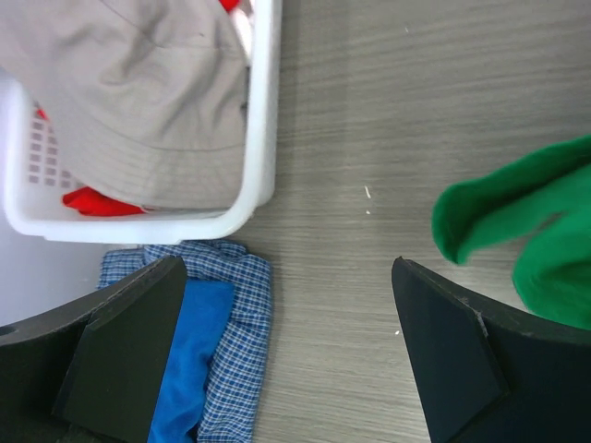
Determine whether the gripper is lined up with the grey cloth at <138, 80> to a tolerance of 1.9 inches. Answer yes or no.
no
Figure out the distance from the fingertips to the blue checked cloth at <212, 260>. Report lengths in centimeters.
~17.3 centimeters
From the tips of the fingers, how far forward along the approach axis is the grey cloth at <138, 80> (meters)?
~0.173 meters
